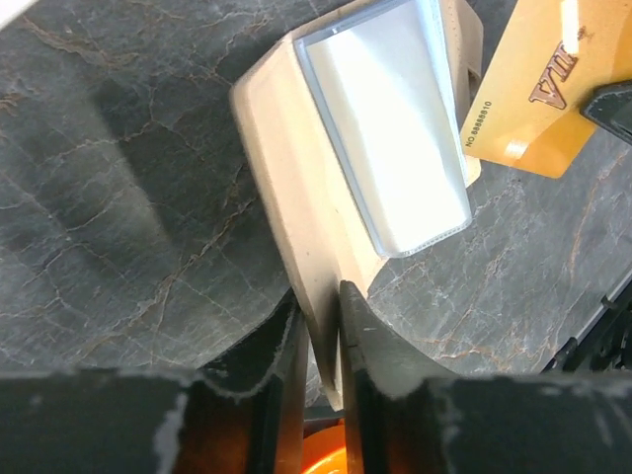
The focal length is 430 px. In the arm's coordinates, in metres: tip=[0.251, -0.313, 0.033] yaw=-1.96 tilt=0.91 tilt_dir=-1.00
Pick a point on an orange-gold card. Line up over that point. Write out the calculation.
Orange-gold card: at (579, 43)
Spot straight below the gripper: (286, 276)
Error right in the picture ≈ 0.096 m
Error up in the picture ≈ 0.089 m
Picture right, in the arm's axes = (cos(yaw), sin(yaw)) = (cos(-1.96), sin(-1.96)) = (-0.379, -0.925)
Picture up, in the arm's axes = (-sin(yaw), cos(yaw)) = (0.925, -0.379)
Move = error right · picture right + error up · picture up = 0.096 · (-0.379, -0.925) + 0.089 · (0.925, -0.379) = (0.046, -0.123) m
Goal = tip + move = (0.251, -0.313) + (0.046, -0.123) = (0.297, -0.436) m
Distance to move = √(0.046² + (-0.123)²) = 0.131 m
Lined up before moving (within 0.02 m)? 0.131 ≥ 0.02, so no
